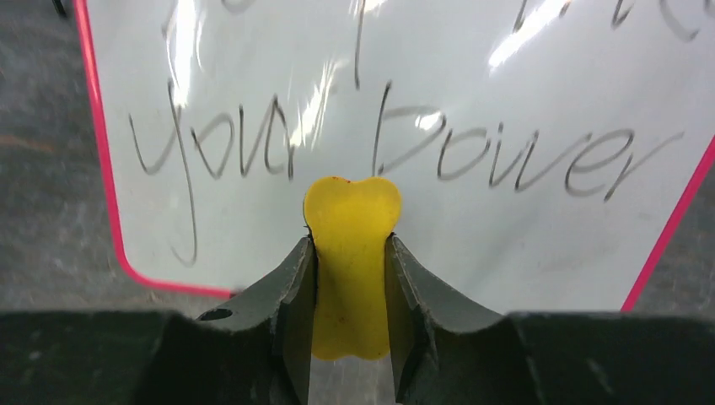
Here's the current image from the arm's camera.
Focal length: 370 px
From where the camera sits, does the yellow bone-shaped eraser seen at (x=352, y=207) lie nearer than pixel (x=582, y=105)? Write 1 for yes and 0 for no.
1
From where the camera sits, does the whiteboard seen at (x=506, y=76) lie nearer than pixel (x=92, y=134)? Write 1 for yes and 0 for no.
1
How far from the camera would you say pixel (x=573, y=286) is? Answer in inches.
Roughly 9.5 in.
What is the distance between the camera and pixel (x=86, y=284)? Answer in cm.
It's 27.6 cm away.
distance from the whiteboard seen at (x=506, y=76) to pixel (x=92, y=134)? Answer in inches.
Best guess: 12.9 in.
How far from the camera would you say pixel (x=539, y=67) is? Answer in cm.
About 18.7 cm.
